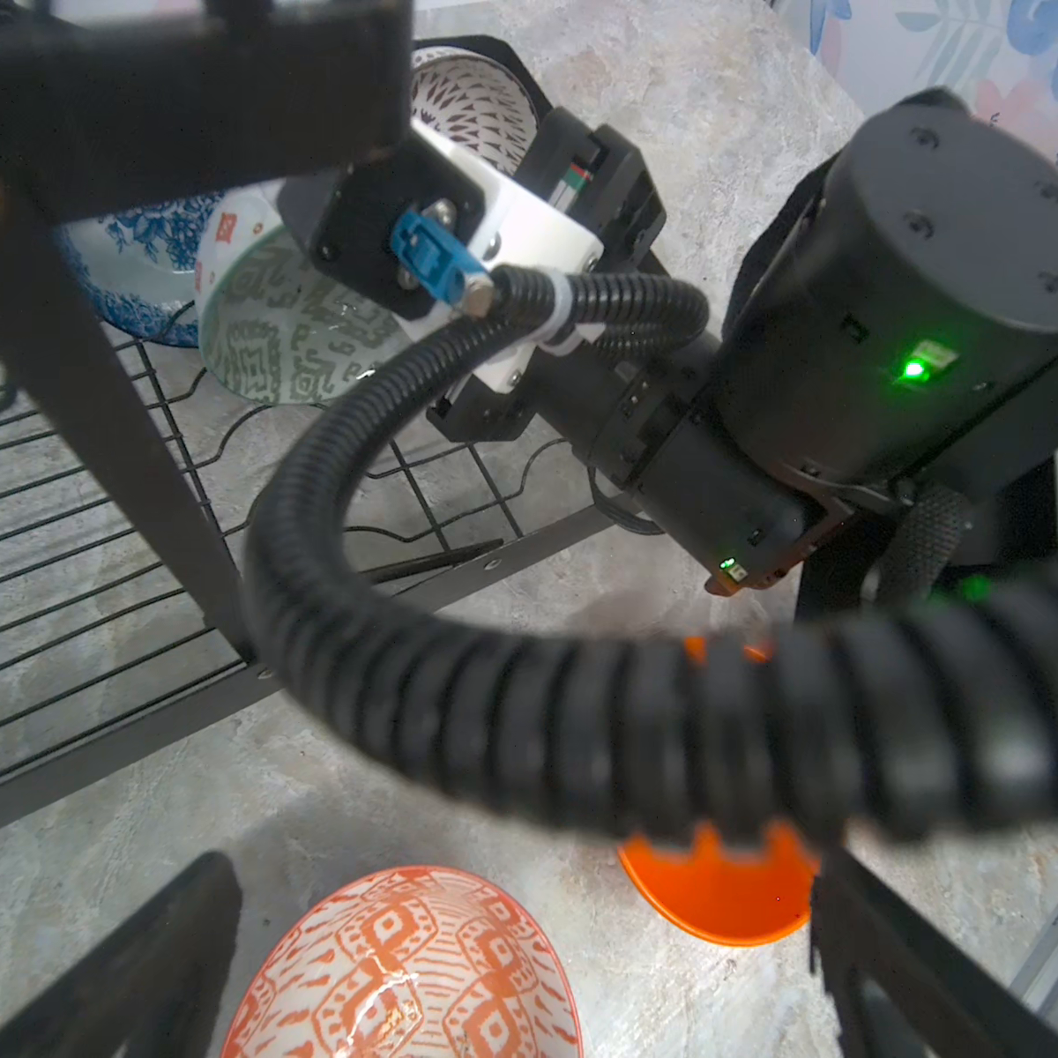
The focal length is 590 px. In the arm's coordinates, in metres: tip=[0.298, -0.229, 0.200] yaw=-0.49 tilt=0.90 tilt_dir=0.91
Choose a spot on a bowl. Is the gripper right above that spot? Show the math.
Bowl: at (419, 967)
Spot straight below the gripper: (432, 847)
Gap right in the image ≈ -0.003 m
Gap up in the image ≈ -0.040 m
Image right, in the arm's axes = (cos(yaw), sin(yaw)) = (cos(-0.49), sin(-0.49)) = (0.882, -0.471)
Image up, in the arm's axes = (-sin(yaw), cos(yaw)) = (0.471, 0.882)
Move = gap right × image right + gap up × image up = -0.003 × (0.882, -0.471) + (-0.040) × (0.471, 0.882) = (-0.021, -0.034) m
Goal = tip + move = (0.298, -0.229) + (-0.021, -0.034) = (0.277, -0.263) m
Distance to move = √((-0.021)² + (-0.034)²) = 0.040 m
Lined up (within 0.02 m)? 0.040 ≥ 0.02, so no
